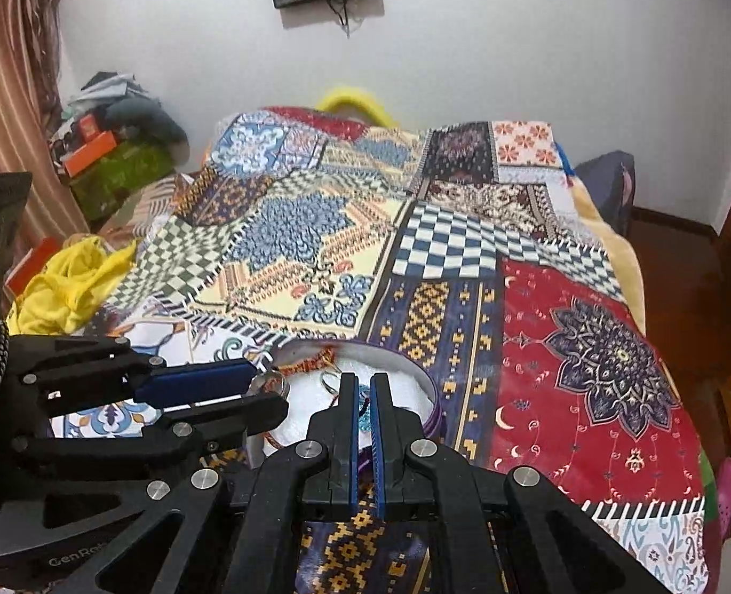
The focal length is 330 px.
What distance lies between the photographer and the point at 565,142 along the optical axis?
1.101 meters

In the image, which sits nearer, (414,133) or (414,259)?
(414,259)

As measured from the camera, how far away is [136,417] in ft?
0.596

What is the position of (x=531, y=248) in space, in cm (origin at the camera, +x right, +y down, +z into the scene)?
(16.3, -4.7, 29.2)

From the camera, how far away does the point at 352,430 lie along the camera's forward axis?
0.087 meters

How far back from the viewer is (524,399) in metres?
0.165

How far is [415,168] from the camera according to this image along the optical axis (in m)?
0.581

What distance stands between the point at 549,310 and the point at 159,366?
23.7 centimetres

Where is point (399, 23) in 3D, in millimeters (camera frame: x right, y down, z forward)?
(138, -1032, 920)

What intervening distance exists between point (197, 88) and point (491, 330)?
1683 mm

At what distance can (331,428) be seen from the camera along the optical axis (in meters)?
0.088

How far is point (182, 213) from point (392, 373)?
45.6cm

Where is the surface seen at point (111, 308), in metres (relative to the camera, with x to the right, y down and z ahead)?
(-0.320, 0.013, 0.327)

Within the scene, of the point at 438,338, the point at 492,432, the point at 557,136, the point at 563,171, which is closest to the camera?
the point at 492,432

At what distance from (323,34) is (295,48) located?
132mm

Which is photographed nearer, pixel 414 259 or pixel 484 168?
pixel 414 259

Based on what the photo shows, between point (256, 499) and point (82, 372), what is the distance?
0.100 meters

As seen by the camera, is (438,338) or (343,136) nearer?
(438,338)

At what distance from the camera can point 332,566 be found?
0.116 metres

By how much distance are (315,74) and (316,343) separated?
1.343 meters

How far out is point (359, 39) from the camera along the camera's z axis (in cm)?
99.5

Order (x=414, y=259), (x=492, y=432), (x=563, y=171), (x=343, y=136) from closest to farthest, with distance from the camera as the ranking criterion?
(x=492, y=432) → (x=414, y=259) → (x=563, y=171) → (x=343, y=136)

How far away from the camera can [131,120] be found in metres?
1.115
